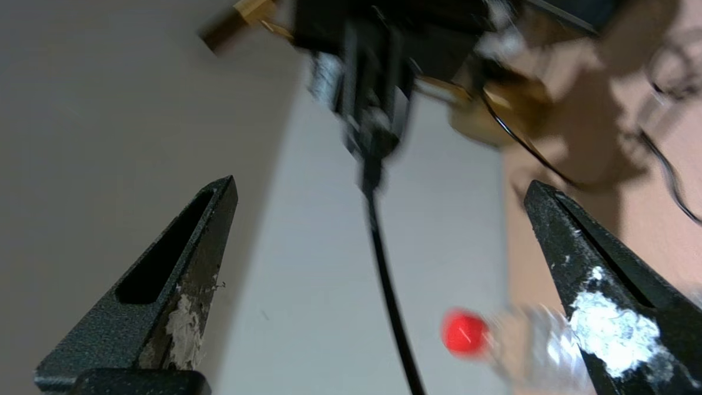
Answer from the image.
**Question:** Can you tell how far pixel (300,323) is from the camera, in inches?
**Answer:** about 17.7 inches

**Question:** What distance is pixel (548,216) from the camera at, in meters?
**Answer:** about 0.109 meters

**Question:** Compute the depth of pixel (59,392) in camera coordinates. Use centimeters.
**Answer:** about 5.9 centimeters

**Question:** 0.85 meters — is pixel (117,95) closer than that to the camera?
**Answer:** yes

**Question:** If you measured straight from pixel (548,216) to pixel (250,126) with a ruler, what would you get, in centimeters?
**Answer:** about 48.4 centimeters

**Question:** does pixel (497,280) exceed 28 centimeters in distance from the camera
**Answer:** yes

